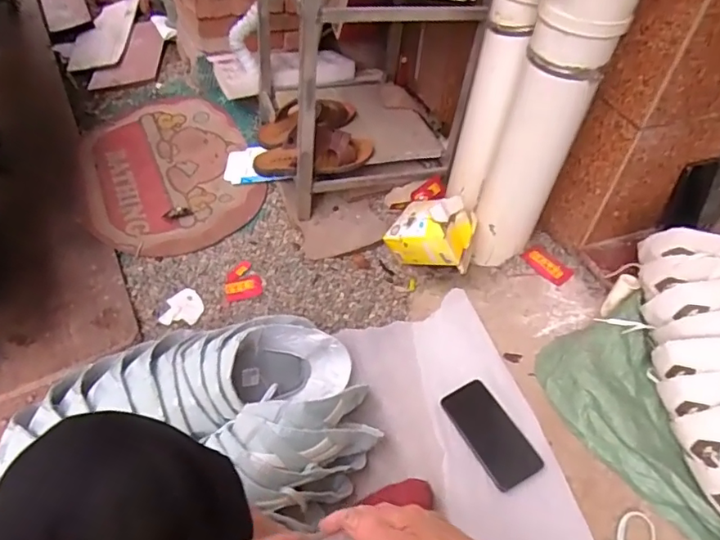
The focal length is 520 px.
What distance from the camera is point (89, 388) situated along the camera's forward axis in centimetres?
71.3

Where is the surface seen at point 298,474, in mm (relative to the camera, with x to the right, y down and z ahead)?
(-79, 261, 664)

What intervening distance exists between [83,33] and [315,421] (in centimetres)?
154.0

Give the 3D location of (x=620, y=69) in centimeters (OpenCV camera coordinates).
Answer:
(37.8, -29.2, 75.8)

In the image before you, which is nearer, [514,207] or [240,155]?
[514,207]

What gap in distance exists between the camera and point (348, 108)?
3.837ft

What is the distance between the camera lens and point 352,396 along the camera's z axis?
0.760 meters

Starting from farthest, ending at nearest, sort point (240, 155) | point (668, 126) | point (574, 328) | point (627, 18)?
point (240, 155)
point (574, 328)
point (668, 126)
point (627, 18)

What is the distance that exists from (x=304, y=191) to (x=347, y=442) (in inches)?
20.66

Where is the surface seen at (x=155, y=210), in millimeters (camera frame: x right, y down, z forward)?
(-438, -127, 1120)

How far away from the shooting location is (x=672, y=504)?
667mm

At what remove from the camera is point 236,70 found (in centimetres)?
130.1

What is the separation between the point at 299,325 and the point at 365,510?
1.417 ft

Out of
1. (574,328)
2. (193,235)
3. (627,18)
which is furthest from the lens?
(193,235)

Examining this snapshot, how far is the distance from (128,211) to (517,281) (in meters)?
0.808

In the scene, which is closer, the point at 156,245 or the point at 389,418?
the point at 389,418

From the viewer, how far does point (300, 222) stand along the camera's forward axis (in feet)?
3.554

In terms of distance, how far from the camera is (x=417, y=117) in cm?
122.9

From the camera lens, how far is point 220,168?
1206 millimetres

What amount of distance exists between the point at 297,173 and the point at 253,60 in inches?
15.36

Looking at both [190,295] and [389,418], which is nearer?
[389,418]

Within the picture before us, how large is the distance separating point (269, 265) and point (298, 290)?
86 millimetres

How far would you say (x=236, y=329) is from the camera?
76.3 cm
